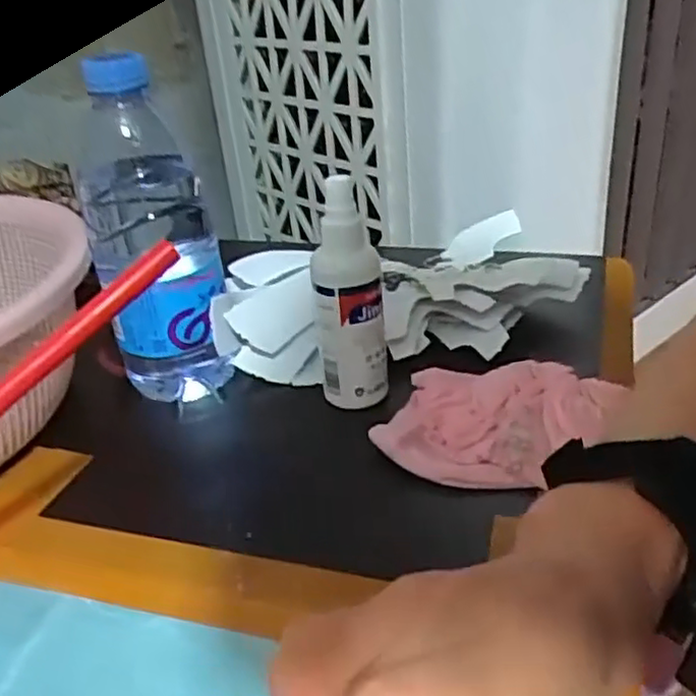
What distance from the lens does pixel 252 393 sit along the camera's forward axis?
1.474 ft

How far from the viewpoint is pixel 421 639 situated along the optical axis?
7.72 inches

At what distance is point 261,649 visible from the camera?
0.921 ft

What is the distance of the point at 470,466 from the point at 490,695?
190mm

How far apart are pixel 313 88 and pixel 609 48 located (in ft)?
1.14

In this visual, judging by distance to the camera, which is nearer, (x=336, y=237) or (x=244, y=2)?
(x=336, y=237)

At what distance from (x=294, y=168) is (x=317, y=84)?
122 mm

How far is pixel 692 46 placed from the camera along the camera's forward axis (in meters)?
0.69

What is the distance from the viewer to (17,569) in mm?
335

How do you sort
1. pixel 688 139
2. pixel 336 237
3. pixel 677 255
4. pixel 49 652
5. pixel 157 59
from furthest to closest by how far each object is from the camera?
pixel 157 59, pixel 677 255, pixel 688 139, pixel 336 237, pixel 49 652

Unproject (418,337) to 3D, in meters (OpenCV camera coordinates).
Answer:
(0.046, -0.007, 0.470)

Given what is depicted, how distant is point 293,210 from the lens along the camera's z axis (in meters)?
0.94

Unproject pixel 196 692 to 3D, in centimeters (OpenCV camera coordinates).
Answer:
(-5.7, 13.0, 27.0)

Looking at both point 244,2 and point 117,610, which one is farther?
point 244,2

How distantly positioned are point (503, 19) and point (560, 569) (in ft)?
1.77

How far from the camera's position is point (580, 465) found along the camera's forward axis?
29.1cm

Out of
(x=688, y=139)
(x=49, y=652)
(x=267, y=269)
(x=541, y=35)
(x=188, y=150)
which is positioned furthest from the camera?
(x=188, y=150)

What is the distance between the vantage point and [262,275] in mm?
504

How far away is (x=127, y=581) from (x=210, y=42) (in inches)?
30.50

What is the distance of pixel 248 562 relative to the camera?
12.79 inches

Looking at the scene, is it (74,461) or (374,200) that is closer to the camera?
(74,461)

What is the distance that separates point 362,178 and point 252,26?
233 millimetres

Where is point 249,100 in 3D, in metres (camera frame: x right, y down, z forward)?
(-0.125, -0.314, 0.908)
